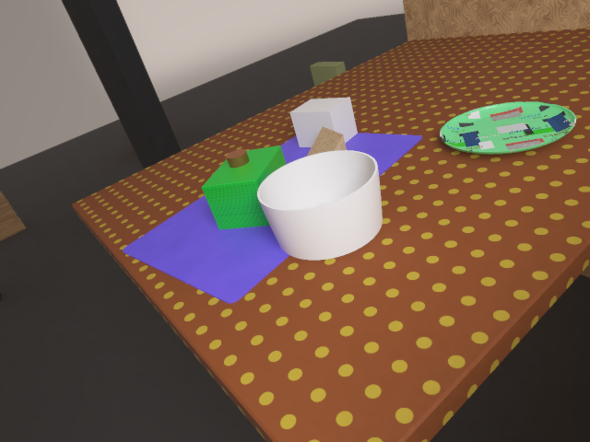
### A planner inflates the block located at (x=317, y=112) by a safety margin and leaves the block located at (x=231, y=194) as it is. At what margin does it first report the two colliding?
12 centimetres

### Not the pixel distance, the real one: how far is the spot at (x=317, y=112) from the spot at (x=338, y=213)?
30 centimetres

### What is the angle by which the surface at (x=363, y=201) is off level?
86°

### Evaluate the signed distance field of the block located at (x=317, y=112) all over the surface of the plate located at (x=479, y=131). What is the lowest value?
15 centimetres

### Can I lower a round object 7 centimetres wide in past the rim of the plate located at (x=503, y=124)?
Yep

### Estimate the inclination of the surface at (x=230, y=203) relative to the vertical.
0°

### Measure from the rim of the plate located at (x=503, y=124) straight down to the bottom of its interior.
1 centimetre

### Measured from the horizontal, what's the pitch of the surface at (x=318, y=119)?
90°

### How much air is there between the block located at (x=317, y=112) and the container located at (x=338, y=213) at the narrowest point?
16 centimetres

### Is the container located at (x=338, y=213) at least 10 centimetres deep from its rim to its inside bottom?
Nope

